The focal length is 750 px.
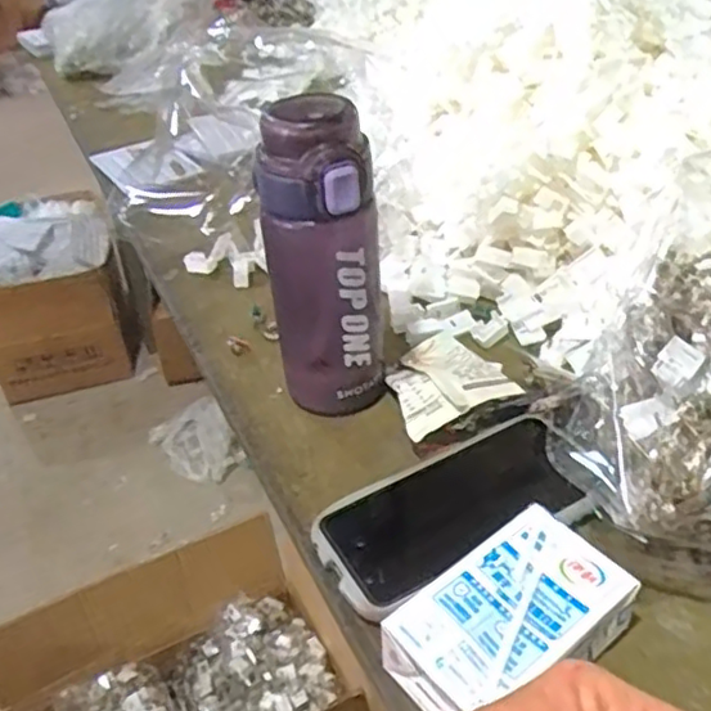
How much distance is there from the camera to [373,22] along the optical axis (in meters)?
1.095

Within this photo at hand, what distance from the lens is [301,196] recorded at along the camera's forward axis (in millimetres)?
409

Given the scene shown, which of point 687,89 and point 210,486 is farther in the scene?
point 210,486

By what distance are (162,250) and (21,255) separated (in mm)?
1049

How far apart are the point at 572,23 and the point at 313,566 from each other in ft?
1.619

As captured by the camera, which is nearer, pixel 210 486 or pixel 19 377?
pixel 210 486

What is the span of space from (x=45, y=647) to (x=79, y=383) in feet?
2.790

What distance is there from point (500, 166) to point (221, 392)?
277 millimetres

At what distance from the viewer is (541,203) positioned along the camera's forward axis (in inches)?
22.83

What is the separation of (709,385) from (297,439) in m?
0.253

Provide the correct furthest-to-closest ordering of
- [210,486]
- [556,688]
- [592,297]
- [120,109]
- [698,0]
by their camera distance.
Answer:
[210,486], [120,109], [698,0], [592,297], [556,688]

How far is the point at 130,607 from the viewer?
2.996ft

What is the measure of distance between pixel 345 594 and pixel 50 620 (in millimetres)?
624

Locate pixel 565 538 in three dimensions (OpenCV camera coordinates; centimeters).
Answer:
(10.4, 9.1, 37.4)

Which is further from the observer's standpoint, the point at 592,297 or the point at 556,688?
the point at 592,297

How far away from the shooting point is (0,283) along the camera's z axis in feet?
4.776

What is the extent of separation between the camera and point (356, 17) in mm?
1087

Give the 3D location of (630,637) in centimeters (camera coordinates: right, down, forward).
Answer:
(13.7, 14.0, 37.5)

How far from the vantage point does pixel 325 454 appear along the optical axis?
492 mm

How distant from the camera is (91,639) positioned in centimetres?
91.6

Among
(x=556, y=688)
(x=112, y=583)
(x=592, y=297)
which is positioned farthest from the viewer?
(x=112, y=583)

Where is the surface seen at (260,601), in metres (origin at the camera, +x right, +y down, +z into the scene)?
(-0.124, 0.319, 0.977)

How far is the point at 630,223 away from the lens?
56.1 cm
